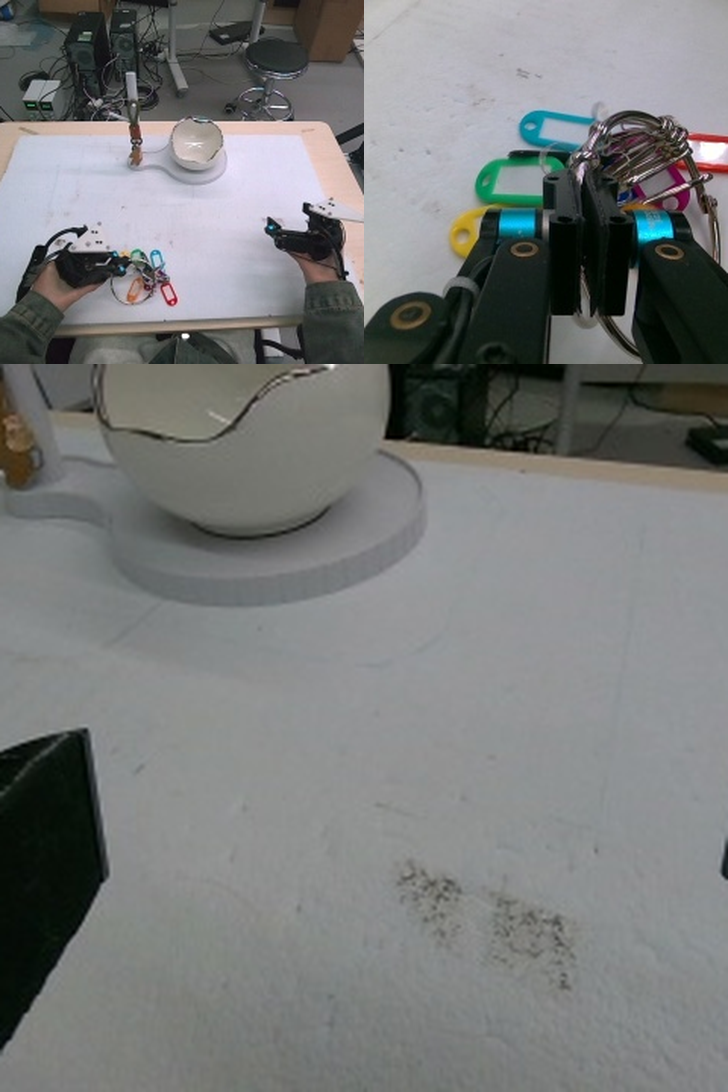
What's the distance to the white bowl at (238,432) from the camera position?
25.3 cm.
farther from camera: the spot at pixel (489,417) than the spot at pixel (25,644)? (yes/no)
Yes.
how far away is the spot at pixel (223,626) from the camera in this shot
28.6 cm.
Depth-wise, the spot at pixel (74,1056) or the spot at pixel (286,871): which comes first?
The spot at pixel (74,1056).
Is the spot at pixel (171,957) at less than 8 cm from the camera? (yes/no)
No.
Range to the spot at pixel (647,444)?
205.0 cm.
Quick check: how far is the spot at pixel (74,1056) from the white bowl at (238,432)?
21.8 cm.
